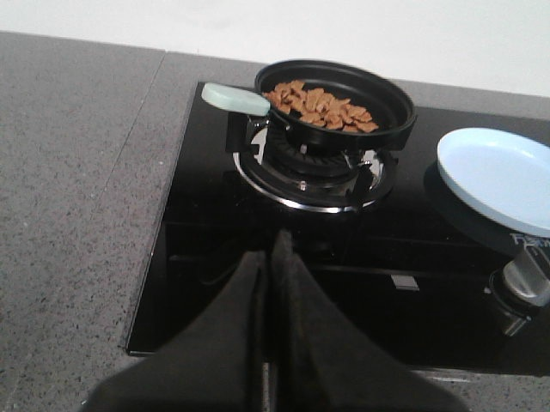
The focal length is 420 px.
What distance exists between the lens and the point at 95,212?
38.0cm

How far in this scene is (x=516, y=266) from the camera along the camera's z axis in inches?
14.18

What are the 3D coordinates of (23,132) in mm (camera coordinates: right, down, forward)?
(-271, -59, 457)

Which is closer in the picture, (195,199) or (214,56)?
(195,199)

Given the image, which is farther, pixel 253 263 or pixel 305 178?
pixel 305 178

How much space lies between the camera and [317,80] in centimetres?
49.0

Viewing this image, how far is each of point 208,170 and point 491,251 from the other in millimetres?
290

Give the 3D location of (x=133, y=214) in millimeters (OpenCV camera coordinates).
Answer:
(-129, 25, 384)

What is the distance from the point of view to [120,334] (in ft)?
0.968

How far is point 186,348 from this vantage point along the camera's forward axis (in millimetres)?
68

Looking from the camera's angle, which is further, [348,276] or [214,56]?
[214,56]

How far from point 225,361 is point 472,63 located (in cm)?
75.4

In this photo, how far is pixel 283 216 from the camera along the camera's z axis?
1.318 feet

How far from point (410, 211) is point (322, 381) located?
39.5cm

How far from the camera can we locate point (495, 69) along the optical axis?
27.90 inches

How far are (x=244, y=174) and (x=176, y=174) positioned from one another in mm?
69

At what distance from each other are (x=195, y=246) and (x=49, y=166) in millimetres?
181

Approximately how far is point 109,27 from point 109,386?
0.688 meters

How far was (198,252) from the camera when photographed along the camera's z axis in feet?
1.164

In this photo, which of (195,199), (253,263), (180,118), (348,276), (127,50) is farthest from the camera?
(127,50)

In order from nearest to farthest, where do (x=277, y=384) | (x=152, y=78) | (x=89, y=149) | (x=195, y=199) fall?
1. (x=277, y=384)
2. (x=195, y=199)
3. (x=89, y=149)
4. (x=152, y=78)

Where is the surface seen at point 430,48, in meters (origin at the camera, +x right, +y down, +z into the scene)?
(0.248, -0.223, 0.681)

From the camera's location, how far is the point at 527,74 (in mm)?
716
